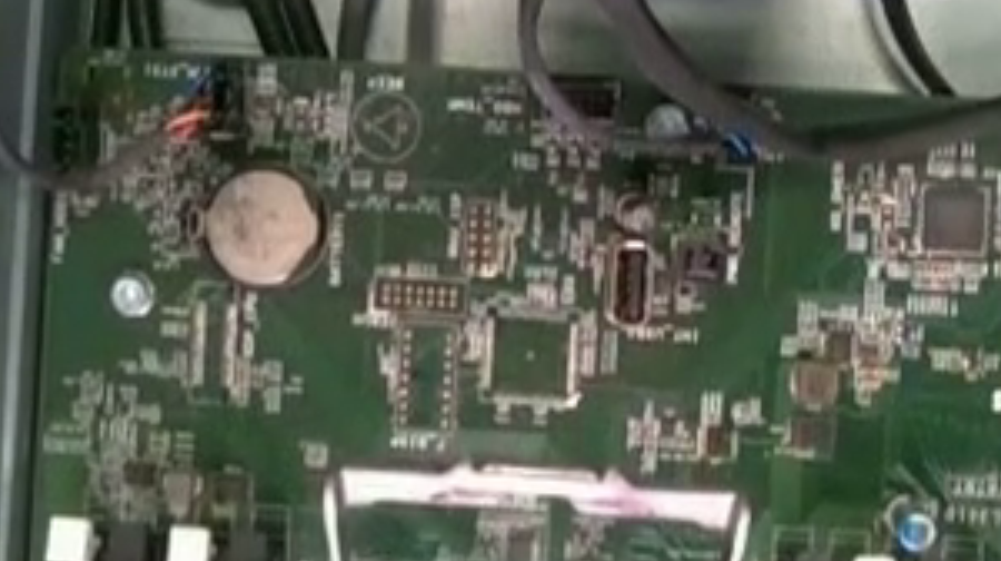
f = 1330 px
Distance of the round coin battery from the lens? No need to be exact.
The depth is 0.23 m.
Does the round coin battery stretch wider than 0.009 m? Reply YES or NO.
YES
